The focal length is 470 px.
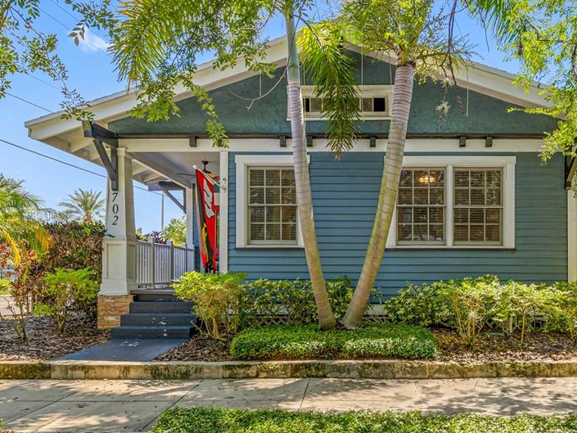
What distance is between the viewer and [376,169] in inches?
333

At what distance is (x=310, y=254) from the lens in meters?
6.74

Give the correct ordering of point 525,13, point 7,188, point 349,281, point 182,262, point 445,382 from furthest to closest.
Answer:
point 182,262
point 7,188
point 349,281
point 525,13
point 445,382

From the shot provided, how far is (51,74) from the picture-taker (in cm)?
562

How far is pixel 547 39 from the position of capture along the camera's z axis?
6.61 meters

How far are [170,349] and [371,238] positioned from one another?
3.38 metres

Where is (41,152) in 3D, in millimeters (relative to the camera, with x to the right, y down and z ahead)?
(-10876, -2825, 21255)

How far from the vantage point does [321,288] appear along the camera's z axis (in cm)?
682

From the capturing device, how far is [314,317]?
7817 mm

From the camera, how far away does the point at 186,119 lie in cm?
857

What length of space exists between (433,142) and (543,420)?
219 inches

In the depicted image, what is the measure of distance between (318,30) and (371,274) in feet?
12.1

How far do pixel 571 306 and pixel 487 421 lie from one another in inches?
165

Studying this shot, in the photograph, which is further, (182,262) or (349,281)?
(182,262)

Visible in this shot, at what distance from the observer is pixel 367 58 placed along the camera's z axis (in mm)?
8525

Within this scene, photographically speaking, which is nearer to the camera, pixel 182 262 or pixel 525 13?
pixel 525 13

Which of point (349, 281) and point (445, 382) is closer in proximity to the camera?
point (445, 382)

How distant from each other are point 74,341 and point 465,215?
701cm

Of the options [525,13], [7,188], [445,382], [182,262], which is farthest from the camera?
[182,262]

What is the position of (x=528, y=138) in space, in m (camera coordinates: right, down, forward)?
(4.31, -1.40, 8.24)

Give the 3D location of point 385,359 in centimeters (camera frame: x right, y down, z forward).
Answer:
(126, 185, 606)

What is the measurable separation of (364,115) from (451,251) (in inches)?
115

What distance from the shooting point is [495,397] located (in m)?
4.92
